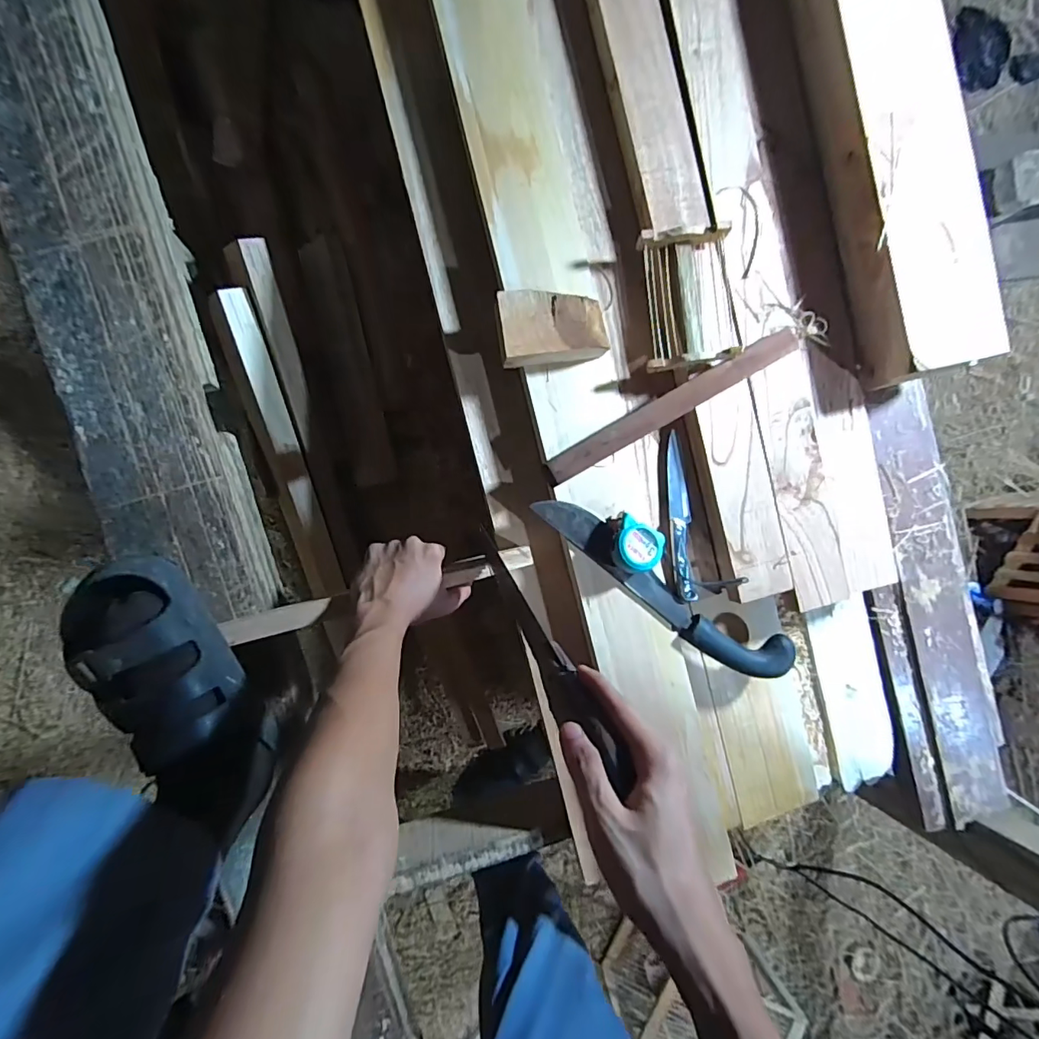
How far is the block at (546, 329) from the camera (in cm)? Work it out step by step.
Edges: (500, 329), (606, 329)
Actual size parallel to the image plane ≈ 12.0 cm
Size in the image = 606 - 500 = 106 px
Focal length ≈ 500 px
Depth = focal length * actual size / size in the image = 500 * 12.0 / 106 = 56.6 cm
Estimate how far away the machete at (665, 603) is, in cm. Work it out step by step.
Edges: (532, 510), (788, 672)
Actual size parallel to the image plane ≈ 35.6 cm
Size in the image = sqrt((788 - 532)^2 + (672 - 510)^2) = 303 px
Depth = focal length * actual size / size in the image = 500 * 35.6 / 303 = 58.7 cm
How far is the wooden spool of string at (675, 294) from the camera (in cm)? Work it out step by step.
Edges: (684, 228), (694, 372)
Actual size parallel to the image plane ≈ 16.4 cm
Size in the image = sqrt((694 - 684)^2 + (372 - 228)^2) = 144 px
Depth = focal length * actual size / size in the image = 500 * 16.4 / 144 = 56.9 cm
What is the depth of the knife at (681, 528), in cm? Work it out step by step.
Edges: (672, 431), (688, 603)
Actual size parallel to the image plane ≈ 20.6 cm
Size in the image = sqrt((688 - 672)^2 + (603 - 431)^2) = 173 px
Depth = focal length * actual size / size in the image = 500 * 20.6 / 173 = 59.5 cm
